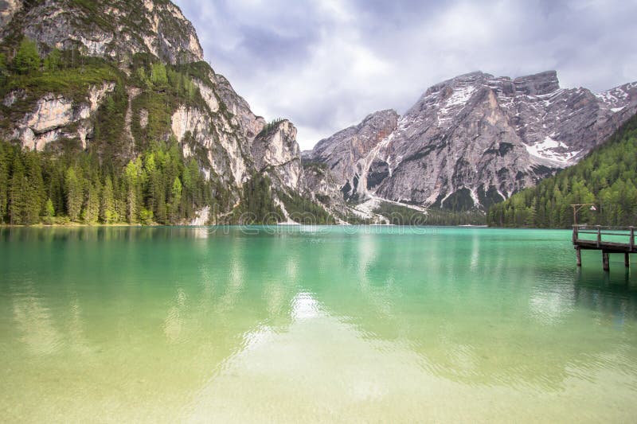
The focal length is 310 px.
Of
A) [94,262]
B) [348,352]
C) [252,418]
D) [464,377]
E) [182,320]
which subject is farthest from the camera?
[94,262]

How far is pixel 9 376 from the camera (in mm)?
7734

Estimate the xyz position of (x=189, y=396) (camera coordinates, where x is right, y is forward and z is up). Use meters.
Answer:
(-3.00, 7.15, -4.28)

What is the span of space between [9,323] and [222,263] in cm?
1831

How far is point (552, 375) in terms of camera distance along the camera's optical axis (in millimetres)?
8680

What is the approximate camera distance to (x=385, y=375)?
333 inches

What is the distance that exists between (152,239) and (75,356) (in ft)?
165

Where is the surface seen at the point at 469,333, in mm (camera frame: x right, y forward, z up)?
(5874, 12000, -4742)

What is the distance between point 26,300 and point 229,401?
14.6 meters

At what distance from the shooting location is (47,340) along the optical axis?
33.5ft

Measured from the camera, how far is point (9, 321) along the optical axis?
12.0 meters

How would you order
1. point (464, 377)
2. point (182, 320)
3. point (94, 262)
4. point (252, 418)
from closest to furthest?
point (252, 418) → point (464, 377) → point (182, 320) → point (94, 262)

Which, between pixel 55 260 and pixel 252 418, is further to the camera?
pixel 55 260

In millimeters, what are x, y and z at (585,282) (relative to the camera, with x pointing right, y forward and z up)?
(20040, 23125, -5316)

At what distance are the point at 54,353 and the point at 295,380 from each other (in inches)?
290

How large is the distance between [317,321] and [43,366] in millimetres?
8942

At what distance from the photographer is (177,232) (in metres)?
77.2

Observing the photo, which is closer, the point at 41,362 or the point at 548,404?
the point at 548,404

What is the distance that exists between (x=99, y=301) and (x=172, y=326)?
593 cm

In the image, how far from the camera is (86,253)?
109ft

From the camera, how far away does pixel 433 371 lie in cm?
877

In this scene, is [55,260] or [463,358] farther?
[55,260]

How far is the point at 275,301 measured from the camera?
16547mm
